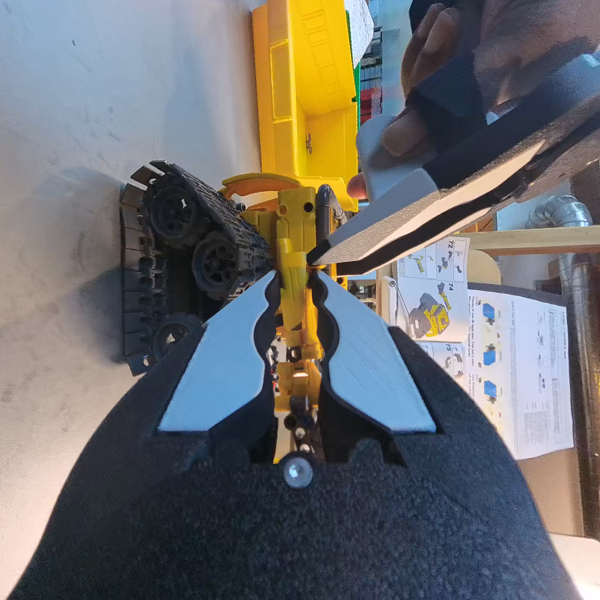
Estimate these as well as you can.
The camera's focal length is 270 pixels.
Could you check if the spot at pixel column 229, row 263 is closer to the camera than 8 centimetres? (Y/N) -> N.
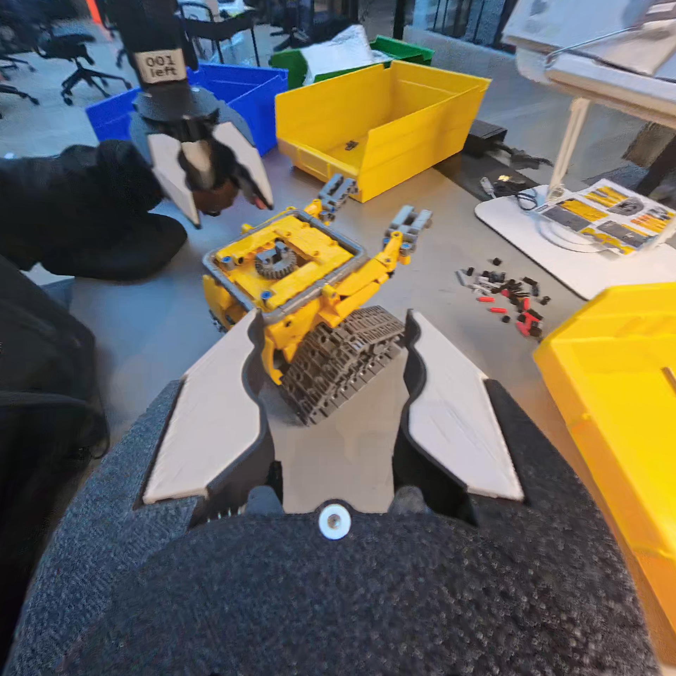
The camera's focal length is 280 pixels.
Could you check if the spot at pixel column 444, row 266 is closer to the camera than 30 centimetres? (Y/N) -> N.
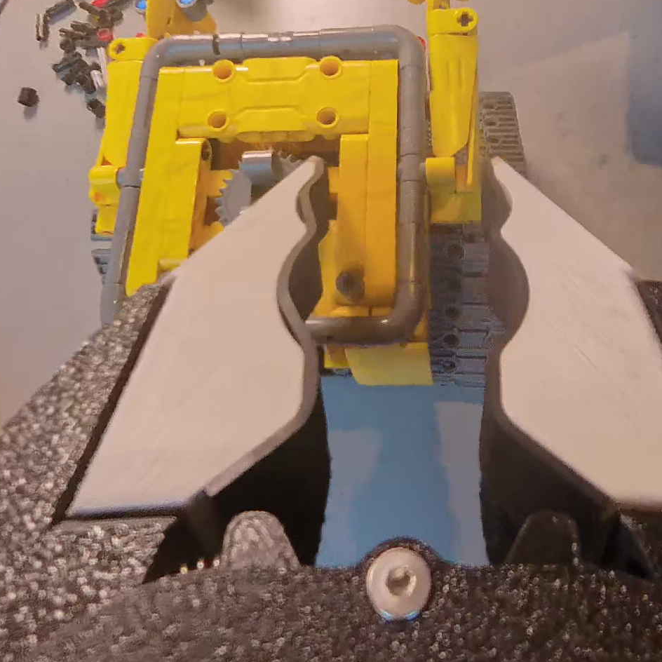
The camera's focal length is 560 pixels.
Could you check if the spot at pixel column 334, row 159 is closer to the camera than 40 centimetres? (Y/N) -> Y.
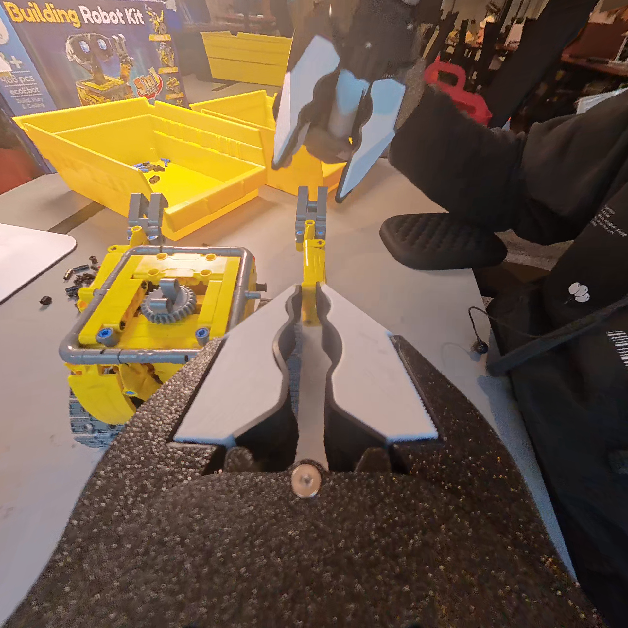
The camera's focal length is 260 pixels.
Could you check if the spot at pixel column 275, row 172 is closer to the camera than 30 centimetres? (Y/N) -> N.
